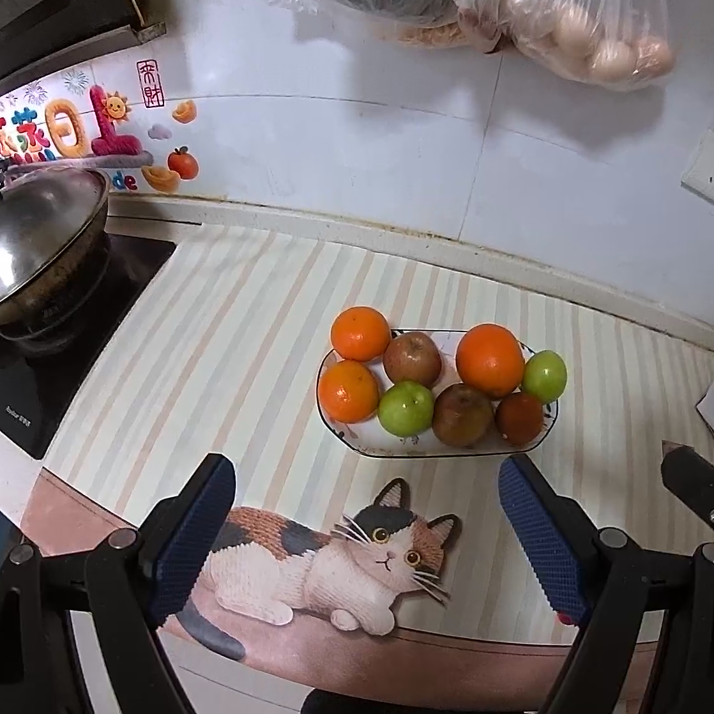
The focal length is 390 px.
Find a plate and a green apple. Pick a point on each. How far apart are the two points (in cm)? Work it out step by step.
Plate: at (363, 436), depth: about 40.1 cm
Green apple: at (406, 405), depth: about 36.6 cm
Offset in the image plane: about 5.5 cm
Depth offset = 40.1 - 36.6 = 3.5 cm
Total distance = sqrt(offset in the image plane^2 + depth offset^2) = sqrt(5.5^2 + 3.5^2) = 6.5 cm
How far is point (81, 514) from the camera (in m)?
0.331
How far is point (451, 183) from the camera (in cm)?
46.6
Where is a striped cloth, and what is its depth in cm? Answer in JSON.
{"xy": [221, 347], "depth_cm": 47.0}
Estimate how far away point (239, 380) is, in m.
0.445
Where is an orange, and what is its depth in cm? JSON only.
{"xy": [488, 358], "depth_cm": 38.9}
